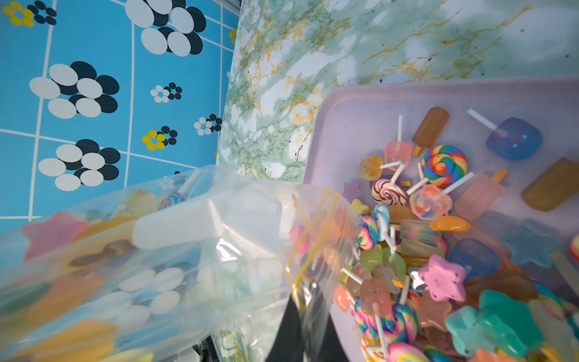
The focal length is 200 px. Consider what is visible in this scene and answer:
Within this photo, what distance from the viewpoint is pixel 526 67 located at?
0.124 meters

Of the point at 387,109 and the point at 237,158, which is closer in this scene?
the point at 387,109

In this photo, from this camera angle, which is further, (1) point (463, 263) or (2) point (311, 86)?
(2) point (311, 86)

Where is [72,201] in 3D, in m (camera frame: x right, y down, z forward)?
(-0.494, 0.048, 0.437)

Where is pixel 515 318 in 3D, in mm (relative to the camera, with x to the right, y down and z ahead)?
(98, 60, 92)

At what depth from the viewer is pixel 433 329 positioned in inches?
4.73

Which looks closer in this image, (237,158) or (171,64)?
(237,158)

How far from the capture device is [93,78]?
406mm

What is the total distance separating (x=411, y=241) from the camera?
0.483 feet

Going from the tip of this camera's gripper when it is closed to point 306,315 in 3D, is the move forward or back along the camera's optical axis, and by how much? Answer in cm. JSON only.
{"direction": "back", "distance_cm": 2.4}

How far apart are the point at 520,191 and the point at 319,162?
0.165 metres

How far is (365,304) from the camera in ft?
0.474

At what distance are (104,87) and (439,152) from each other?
59.8cm

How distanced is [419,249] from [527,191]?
67mm

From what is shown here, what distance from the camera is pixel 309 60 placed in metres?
0.275

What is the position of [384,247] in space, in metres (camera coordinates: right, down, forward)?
(0.062, 0.049, 0.150)

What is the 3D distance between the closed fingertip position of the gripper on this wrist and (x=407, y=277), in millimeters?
84

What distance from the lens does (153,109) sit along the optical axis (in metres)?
0.478

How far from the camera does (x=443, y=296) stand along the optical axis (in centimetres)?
11.5

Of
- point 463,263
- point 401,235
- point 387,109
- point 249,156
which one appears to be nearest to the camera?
point 463,263

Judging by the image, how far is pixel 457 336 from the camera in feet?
0.351

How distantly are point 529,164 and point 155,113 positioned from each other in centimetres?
61.9

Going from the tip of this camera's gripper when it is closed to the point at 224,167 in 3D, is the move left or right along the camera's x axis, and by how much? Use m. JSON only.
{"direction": "left", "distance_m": 0.178}

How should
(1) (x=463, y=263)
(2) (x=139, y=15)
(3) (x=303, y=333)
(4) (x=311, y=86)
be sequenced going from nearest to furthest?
1. (3) (x=303, y=333)
2. (1) (x=463, y=263)
3. (4) (x=311, y=86)
4. (2) (x=139, y=15)

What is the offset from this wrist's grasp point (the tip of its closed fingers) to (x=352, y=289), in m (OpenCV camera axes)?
(0.040, 0.031, 0.063)

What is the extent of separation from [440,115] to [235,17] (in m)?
0.579

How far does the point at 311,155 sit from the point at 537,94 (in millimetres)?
182
